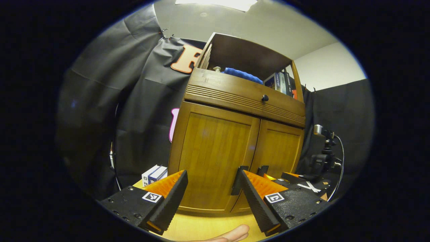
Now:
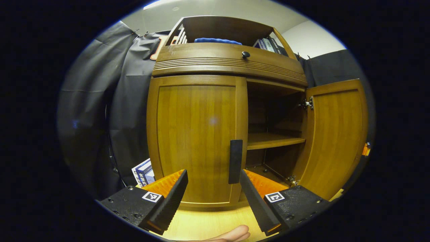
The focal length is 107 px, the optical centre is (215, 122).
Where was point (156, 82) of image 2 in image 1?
[187, 107]
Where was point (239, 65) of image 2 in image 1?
[257, 107]
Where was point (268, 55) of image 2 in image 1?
[281, 98]
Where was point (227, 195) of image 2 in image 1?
[225, 203]
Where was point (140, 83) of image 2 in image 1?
[157, 90]
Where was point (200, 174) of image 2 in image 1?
[208, 186]
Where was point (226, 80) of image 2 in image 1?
[245, 119]
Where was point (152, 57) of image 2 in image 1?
[172, 66]
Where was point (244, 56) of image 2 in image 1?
[263, 99]
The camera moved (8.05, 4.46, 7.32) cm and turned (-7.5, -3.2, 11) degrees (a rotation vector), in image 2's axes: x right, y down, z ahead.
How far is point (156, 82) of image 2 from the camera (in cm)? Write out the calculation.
In image 1: (187, 107)
Lens distortion: too large to triangulate
Estimated depth ≈ 23.7 cm
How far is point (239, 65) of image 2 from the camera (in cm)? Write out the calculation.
In image 1: (257, 107)
Lens distortion: too large to triangulate
Estimated depth ≈ 24.9 cm
